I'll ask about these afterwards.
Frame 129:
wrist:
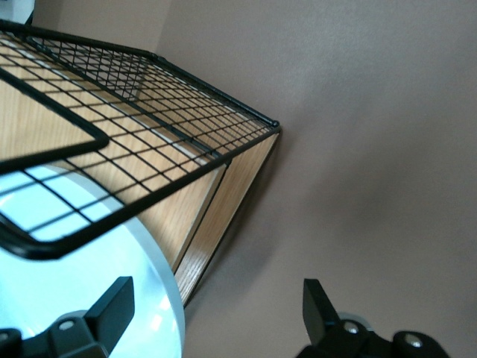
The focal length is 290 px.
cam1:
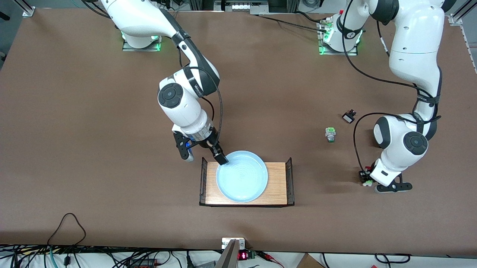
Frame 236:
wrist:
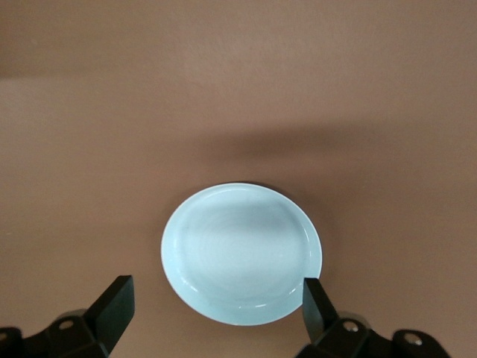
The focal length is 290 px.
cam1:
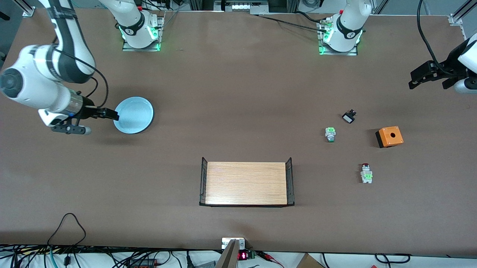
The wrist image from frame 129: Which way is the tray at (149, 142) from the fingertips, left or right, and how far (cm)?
Left by 3.2 centimetres.
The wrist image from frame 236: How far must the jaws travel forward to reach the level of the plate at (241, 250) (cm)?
About 17.6 centimetres.
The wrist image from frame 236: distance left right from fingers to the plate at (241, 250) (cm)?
Right by 1.3 centimetres.
